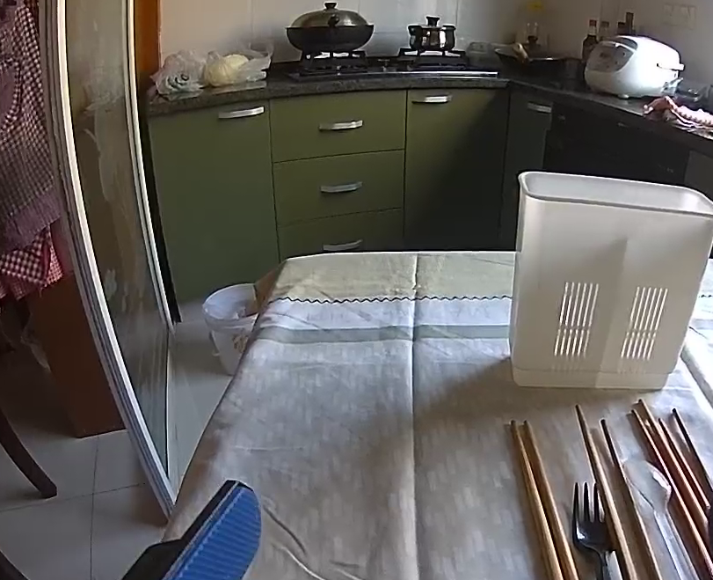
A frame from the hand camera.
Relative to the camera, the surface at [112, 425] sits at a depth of 1442 mm.
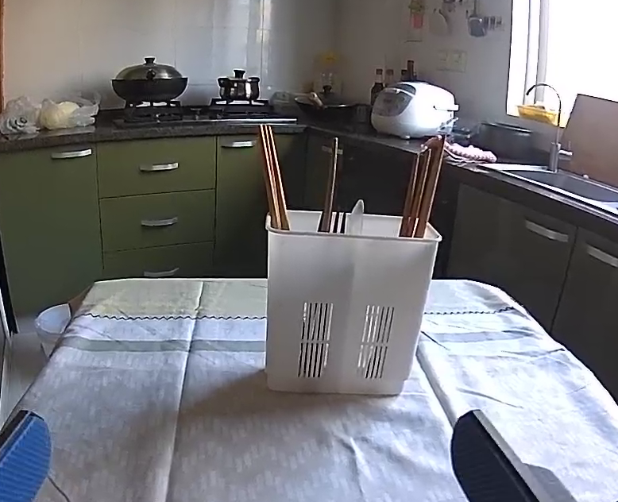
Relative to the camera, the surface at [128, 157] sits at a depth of 1725 mm.
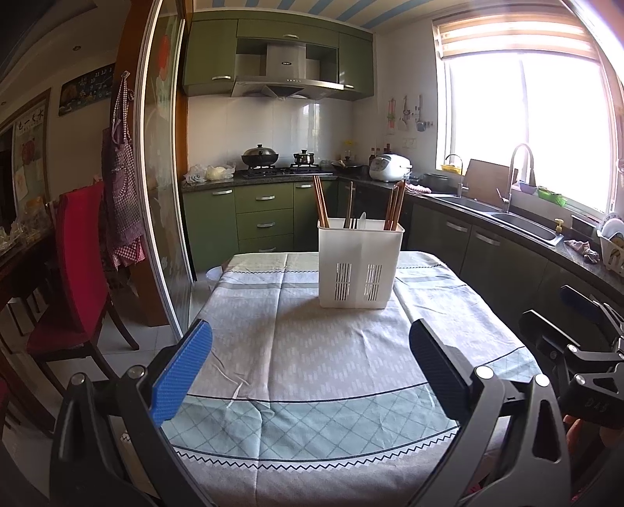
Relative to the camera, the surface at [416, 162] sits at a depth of 1778 mm.
